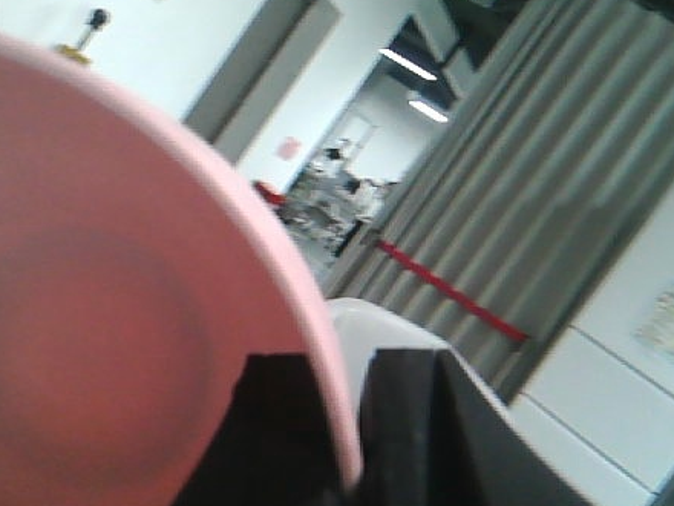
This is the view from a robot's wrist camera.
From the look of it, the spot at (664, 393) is 110.1in from the camera.
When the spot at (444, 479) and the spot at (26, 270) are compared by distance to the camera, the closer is the spot at (444, 479).
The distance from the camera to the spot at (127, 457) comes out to 6.8in.
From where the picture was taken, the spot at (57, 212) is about 6.0in away.
